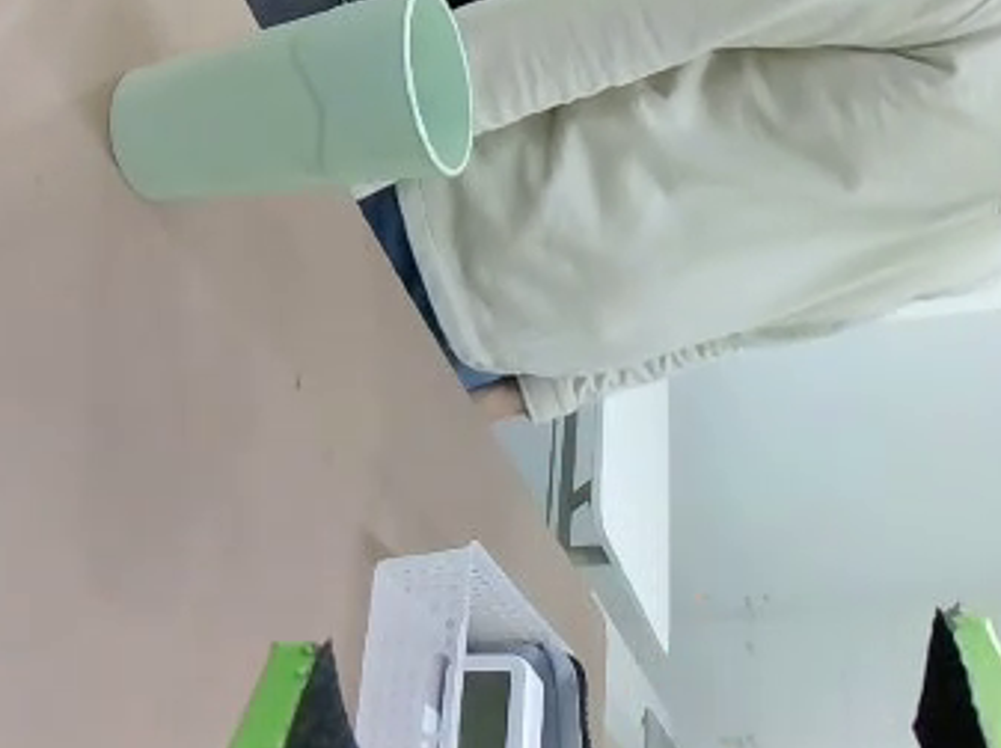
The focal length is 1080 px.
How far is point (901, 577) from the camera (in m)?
3.676
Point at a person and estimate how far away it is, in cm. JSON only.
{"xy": [761, 143], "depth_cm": 86.8}
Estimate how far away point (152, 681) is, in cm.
46.5
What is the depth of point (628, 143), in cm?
87.4
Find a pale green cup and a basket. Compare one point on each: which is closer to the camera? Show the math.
Pale green cup: pixel (301, 111), depth ≈ 44.6 cm
Basket: pixel (399, 737), depth ≈ 65.5 cm
Compare the depths: 44.6 < 65.5
Closer: pale green cup
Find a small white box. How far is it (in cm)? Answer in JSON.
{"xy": [488, 731], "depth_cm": 78.0}
